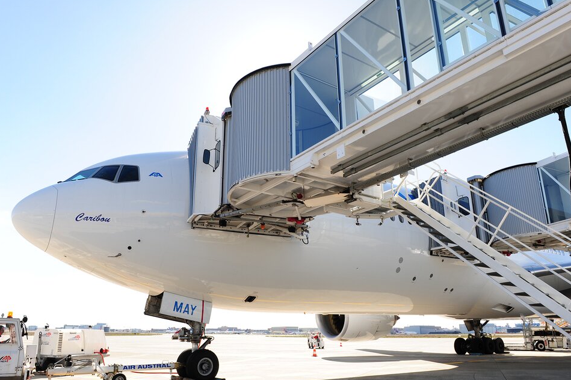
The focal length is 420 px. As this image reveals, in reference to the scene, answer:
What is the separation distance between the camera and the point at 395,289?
983 cm

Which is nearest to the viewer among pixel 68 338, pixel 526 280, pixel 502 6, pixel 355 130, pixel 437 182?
pixel 502 6

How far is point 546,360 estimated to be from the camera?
598 inches

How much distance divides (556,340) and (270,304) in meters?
24.5

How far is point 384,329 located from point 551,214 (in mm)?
5722

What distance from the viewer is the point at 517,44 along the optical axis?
3.48 metres

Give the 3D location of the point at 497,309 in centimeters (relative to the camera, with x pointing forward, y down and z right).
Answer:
(1338, 380, 671)

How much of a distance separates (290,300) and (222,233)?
2257 millimetres

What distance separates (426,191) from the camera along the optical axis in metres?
8.44

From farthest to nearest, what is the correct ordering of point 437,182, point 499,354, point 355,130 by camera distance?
point 499,354
point 437,182
point 355,130

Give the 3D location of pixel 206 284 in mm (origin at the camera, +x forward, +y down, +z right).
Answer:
(7675, 1724, -1434)

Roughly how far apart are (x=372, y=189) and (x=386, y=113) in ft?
8.71

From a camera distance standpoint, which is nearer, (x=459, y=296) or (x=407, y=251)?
(x=407, y=251)

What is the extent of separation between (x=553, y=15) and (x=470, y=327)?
619 inches

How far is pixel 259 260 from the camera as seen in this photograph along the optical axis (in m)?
7.82

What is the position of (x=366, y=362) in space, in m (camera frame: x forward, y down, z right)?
(14.42, 5.90, 2.76)

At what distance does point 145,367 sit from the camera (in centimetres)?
798

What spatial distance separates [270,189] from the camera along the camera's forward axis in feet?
20.1

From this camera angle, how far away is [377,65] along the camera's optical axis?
16.3 ft

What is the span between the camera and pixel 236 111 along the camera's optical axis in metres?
6.65

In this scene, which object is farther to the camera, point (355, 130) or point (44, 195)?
point (44, 195)

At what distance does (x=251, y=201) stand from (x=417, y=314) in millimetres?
7708

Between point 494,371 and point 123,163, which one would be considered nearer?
point 123,163
